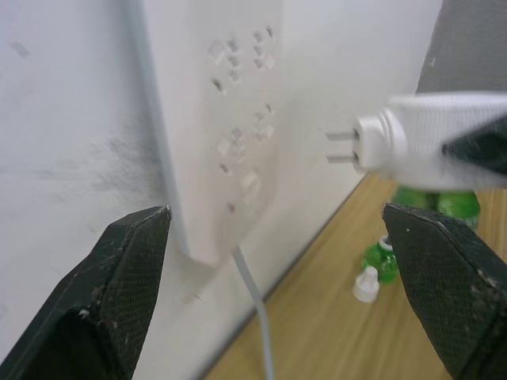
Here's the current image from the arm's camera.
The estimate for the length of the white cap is 4.2 centimetres.
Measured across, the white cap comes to 2.5 centimetres.
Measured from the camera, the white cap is 34.1 centimetres away.
